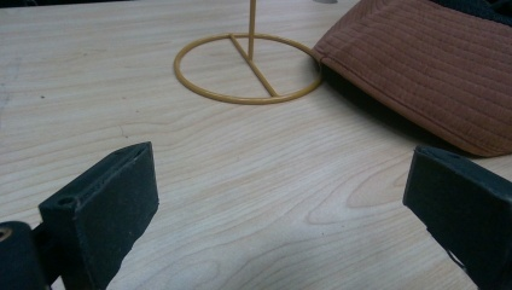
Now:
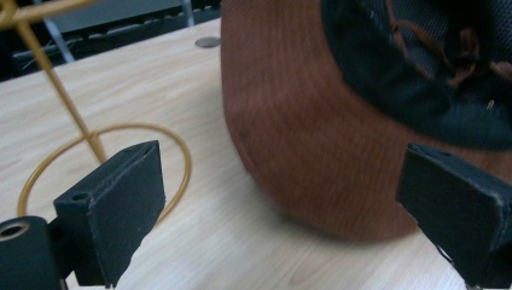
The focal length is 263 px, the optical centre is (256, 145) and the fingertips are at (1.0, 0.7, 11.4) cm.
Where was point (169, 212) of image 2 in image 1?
[305, 94]
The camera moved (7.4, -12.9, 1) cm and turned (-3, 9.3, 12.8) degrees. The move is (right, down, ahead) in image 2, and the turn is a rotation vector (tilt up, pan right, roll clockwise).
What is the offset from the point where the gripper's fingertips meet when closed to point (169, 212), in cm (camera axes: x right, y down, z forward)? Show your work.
In image 1: (305, 94)
Lens distortion: small
Corrected for the turn = (305, 94) rotated by (3, -9.3, -12.8) degrees = (248, 76)
Parallax in y = 76 - 212 = -136 px
Pixels from centre = 76 - 145 = -69 px
Depth = (focal length * move down - pixels from centre * move ahead) / parallax = (263 * (-12.9) - (-69) * 1) / (-136) = (-3392.7 - (-69)) / (-136) = -3323.7 / (-136) = 24.4 cm
Right of the camera = (x - centre x) * depth / focal length = (169 - 256) * 24.4 / 263 = -8.1 cm
Down from the camera = (y - centre y) * depth / focal length = (212 - 145) * 24.4 / 263 = 6.2 cm
From the fingertips = (right, down, depth) - fingertips = (-8.1, 6.2, 24.4) - (1.0, 0.7, 11.4) = (-9.1, 5.5, 13.0) cm
Would the fingertips close on that exact spot? no
